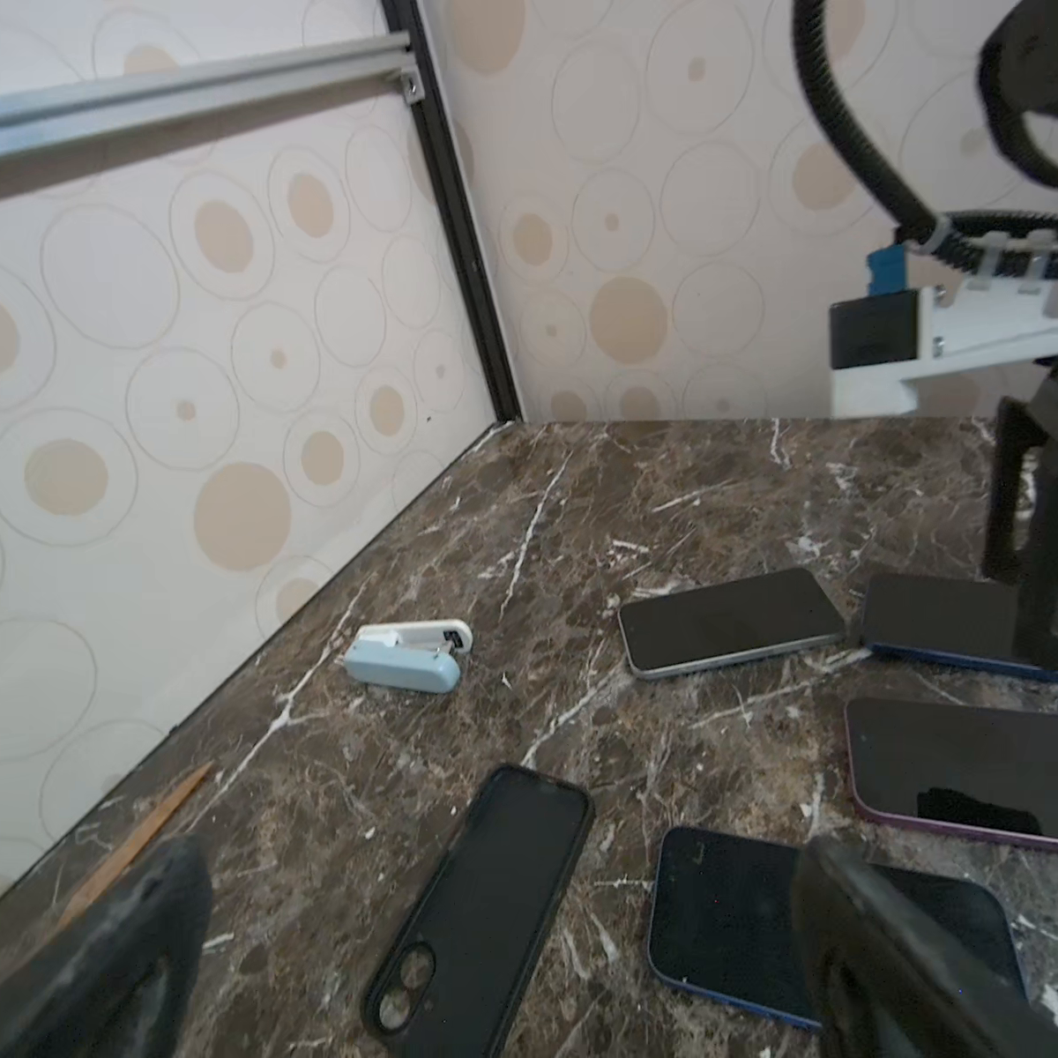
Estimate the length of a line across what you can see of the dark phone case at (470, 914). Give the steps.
Real size ≈ 7.5 cm
Edge pixels: (420, 894), (543, 943)
Apparent size = √((543 − 420)² + (943 − 894)²) = 132 px
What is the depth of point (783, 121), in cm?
56.7
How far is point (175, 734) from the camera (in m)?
0.517
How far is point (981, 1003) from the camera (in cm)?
6.1
